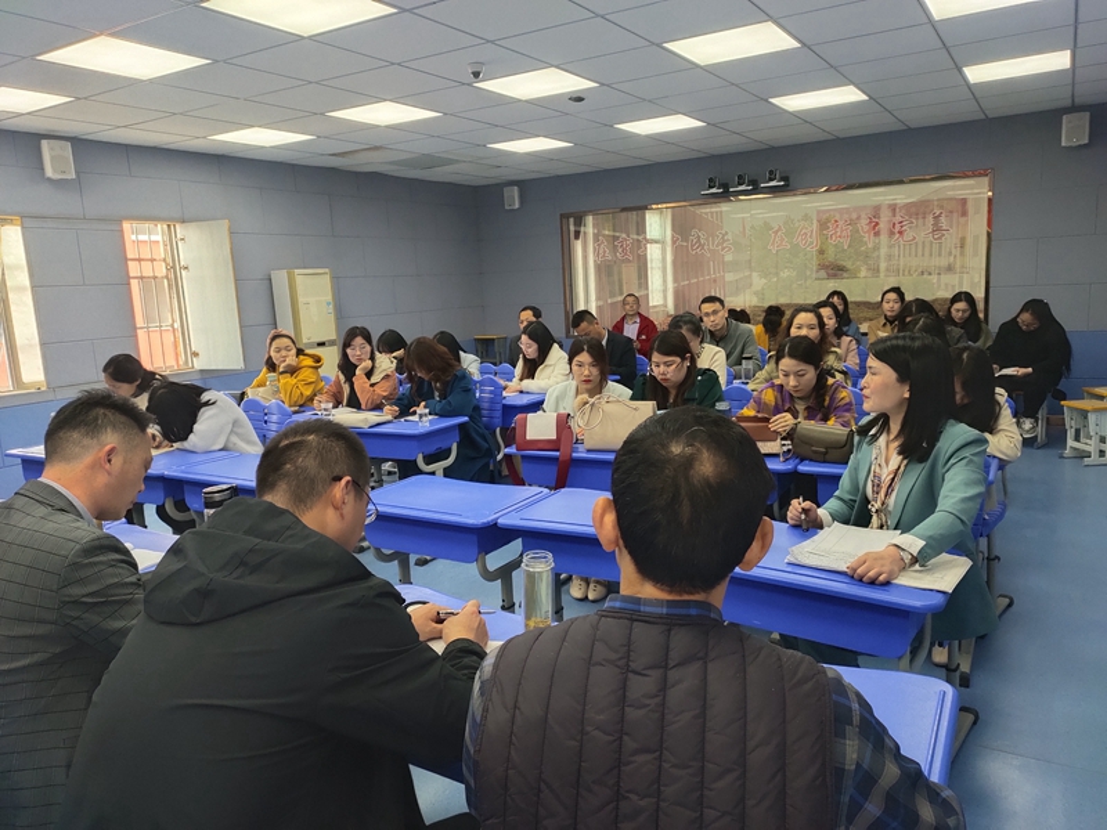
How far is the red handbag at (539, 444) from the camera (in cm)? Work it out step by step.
Endpoints: (556, 413), (556, 490)
True size ≈ 31.0 cm
Apparent size = 490 − 413 = 77 px
Focal length ≈ 740 px
Depth = focal length × true size / apparent size = 740 × 31.0 / 77 = 297.9 cm
